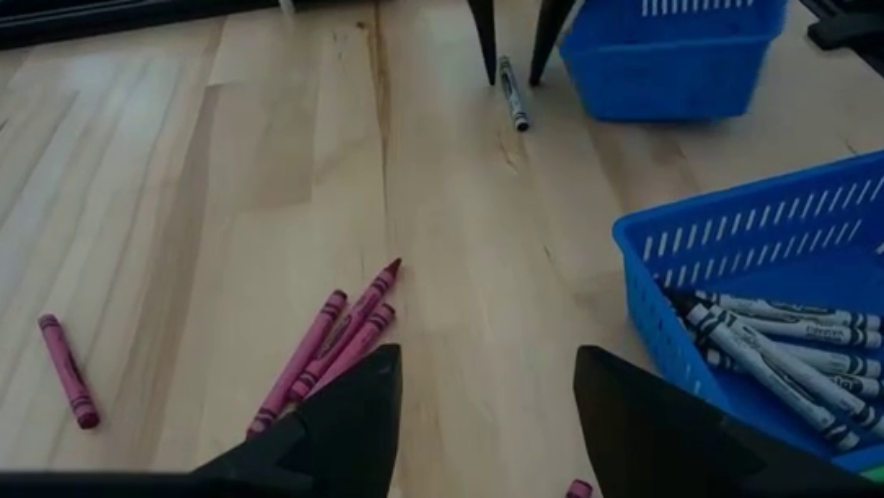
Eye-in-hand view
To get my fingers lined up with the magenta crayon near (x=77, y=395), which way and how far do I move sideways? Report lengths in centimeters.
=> I'd say 18.9 cm left.
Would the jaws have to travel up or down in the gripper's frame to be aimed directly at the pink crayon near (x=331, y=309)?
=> For pointing at the pink crayon near (x=331, y=309), the required vertical shift in the tool frame is down.
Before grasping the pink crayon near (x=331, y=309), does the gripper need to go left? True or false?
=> true
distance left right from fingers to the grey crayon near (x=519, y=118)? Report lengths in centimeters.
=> Roughly 3.8 cm right for the grey crayon near (x=519, y=118).
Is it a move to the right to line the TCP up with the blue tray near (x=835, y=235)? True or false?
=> true
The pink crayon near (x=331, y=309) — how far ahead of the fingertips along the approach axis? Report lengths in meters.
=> 0.150 m in the pointing direction.
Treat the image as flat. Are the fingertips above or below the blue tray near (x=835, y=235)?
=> The fingertips appear below the blue tray near (x=835, y=235) in the image.
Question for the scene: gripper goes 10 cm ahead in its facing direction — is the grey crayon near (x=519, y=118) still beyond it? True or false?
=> true
